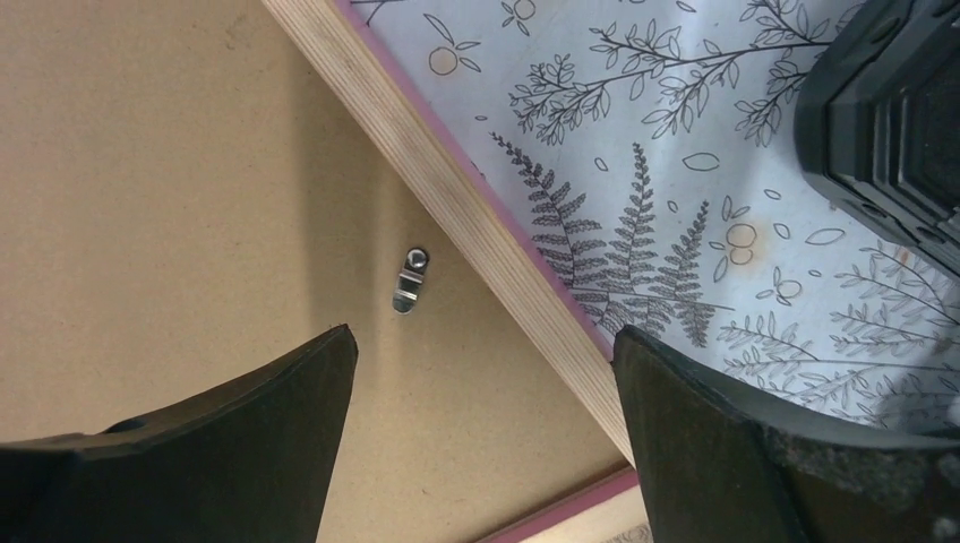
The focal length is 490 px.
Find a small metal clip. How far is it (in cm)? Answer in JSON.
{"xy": [414, 265], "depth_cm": 16.1}
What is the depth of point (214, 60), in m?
0.151
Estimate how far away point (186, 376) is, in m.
0.185
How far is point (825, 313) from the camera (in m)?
0.156
